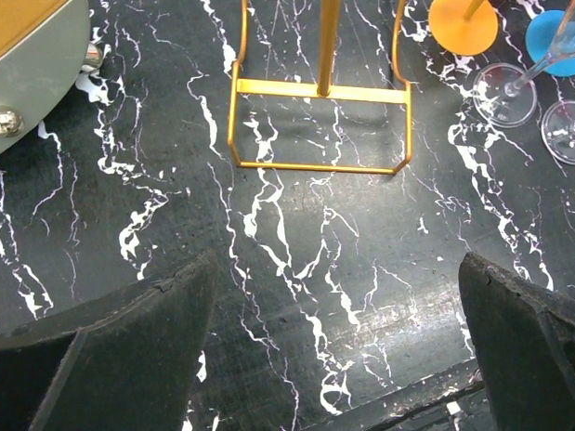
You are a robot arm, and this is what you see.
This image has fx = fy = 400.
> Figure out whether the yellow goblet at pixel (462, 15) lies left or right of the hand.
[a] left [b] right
[b] right
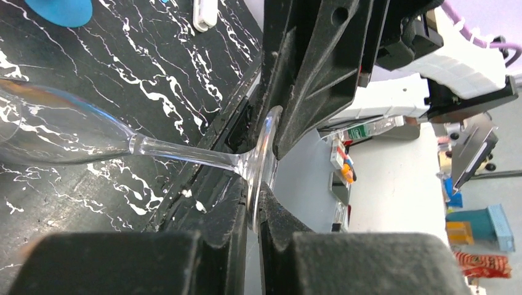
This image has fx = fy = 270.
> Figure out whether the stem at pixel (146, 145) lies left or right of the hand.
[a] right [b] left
[b] left
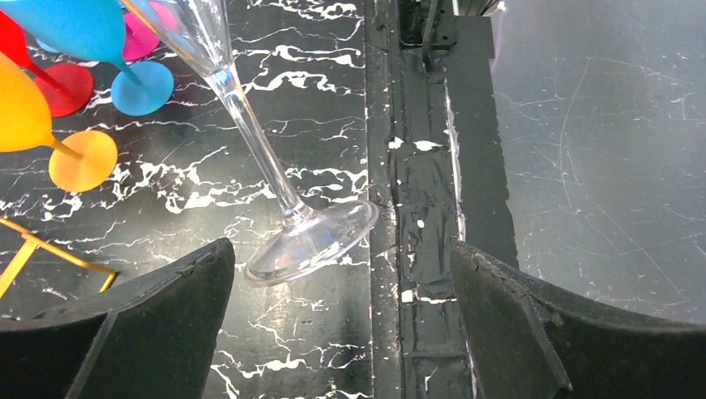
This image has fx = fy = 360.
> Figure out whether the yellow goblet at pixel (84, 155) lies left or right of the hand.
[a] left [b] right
[a] left
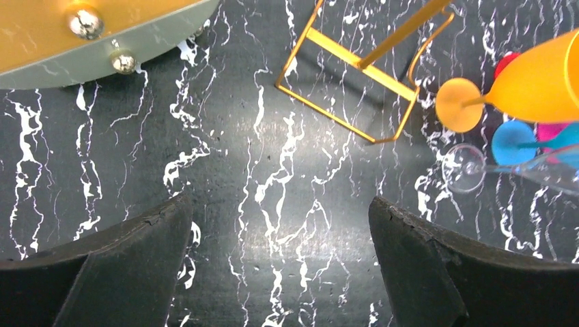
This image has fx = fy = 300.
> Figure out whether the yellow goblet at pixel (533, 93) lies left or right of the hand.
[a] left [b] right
[b] right
